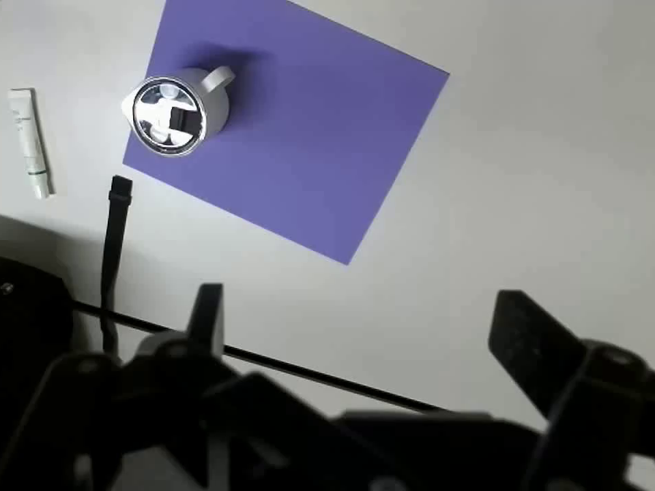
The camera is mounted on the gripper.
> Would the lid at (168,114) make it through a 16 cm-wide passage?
yes
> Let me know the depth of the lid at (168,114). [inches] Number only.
21
